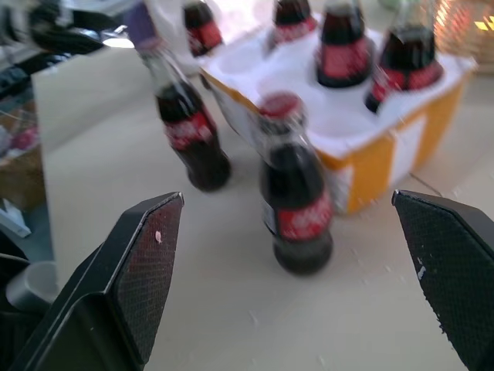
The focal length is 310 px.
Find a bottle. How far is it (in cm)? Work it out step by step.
Pixel: (297, 212)
Endpoints: (261, 185), (324, 180)
Size in the image = √((324 − 261)² + (185 − 180)²) = 63 px
True size ≈ 4.2 cm
Distance from the camera = focal length × true size ÷ size in the image = 310 × 4.2 ÷ 63 = 20.7 cm
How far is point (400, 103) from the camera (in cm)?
24.9
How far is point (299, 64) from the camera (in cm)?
35.1
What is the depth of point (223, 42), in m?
0.548
